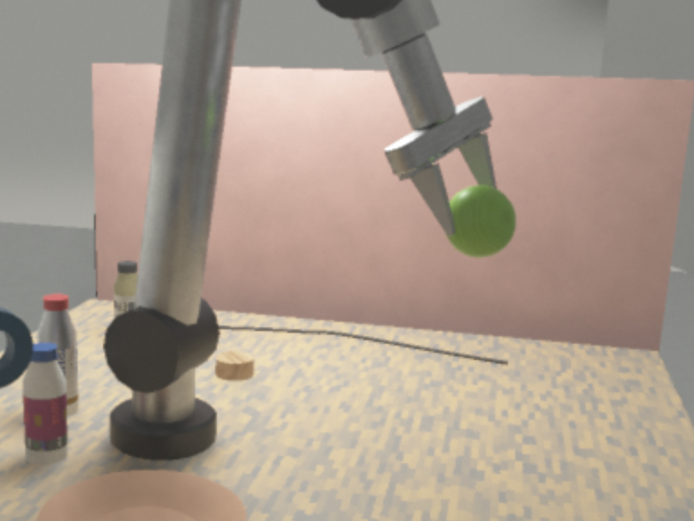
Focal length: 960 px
* **farther from viewpoint the point at (434, 142) vs the cylinder at (234, 366):** the cylinder at (234, 366)
* **Euclidean the cylinder at (234, 366)–the point at (235, 362):** 6 millimeters
* **camera range to the point at (172, 435):** 1021 millimeters
* **the point at (172, 435) → the point at (208, 447) length:** 58 millimeters
* **farther object (the point at (235, 362) | the point at (178, 445)):** the point at (235, 362)
* **the point at (434, 142) → the point at (178, 445) length:** 432 millimeters
